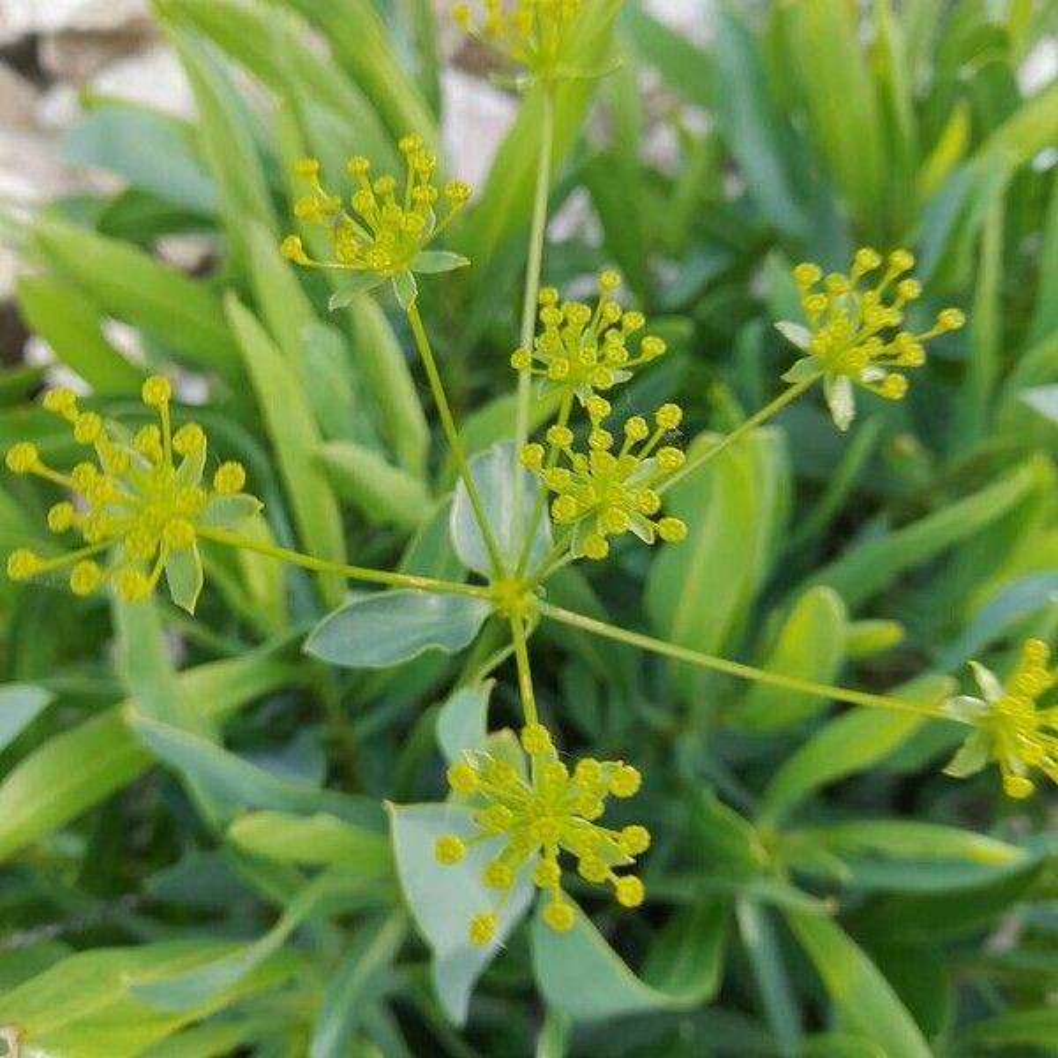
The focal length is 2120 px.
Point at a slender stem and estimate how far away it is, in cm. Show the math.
Location: (533, 270)
Edges: (519, 521), (547, 83)
Size in the image = sqrt((547 - 519)^2 + (521 - 83)^2) = 439 px
Physical size: about 4.3 cm
Depth = focal length * physical size / size in the image = 2120 * 4.3 / 439 = 20.8 cm
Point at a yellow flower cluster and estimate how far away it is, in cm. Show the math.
Location: (545, 827)
Edges: (454, 792), (642, 852)
Size in the image = sqrt((642 - 454)^2 + (852 - 792)^2) = 197 px
Physical size: about 1.7 cm
Depth = focal length * physical size / size in the image = 2120 * 1.7 / 197 = 18.3 cm
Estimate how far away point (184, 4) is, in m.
0.27
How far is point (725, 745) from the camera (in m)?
0.28
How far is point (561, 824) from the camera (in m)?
0.18
